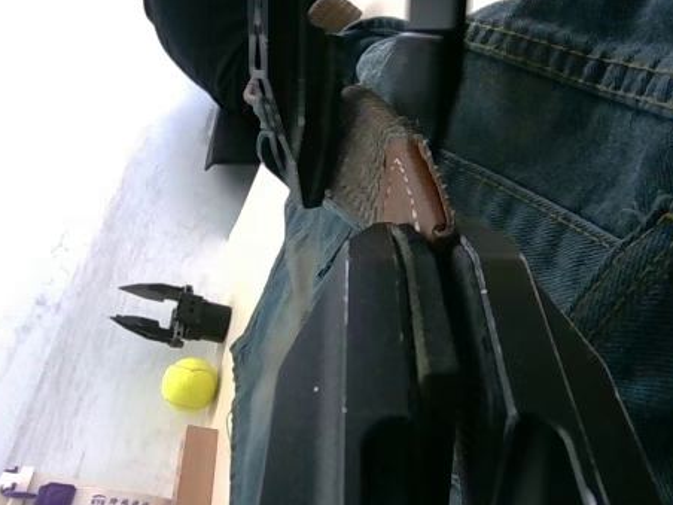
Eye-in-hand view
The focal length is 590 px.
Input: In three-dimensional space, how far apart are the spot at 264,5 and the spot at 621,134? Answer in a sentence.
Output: The actual distance between the spot at 264,5 and the spot at 621,134 is close to 10.3 cm.
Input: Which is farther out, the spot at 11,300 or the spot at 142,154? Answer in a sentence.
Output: Of the spot at 11,300 and the spot at 142,154, the one with the larger depth is the spot at 142,154.
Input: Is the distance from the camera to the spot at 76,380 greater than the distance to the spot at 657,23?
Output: Yes.
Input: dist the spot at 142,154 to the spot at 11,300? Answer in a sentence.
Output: The spot at 142,154 and the spot at 11,300 are 36.2 cm apart.
